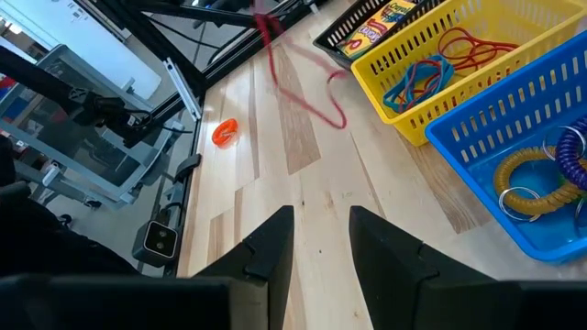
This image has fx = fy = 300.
### Sweeping your eyes across from the left edge, would the yellow basket @ x=459, y=55 be seen before or after the midpoint?
A) after
B) before
A

### Which half of the frame is the better place to drop a tool that must not touch the part of the yellow basket @ x=459, y=55, left or right?
A) right
B) left
B

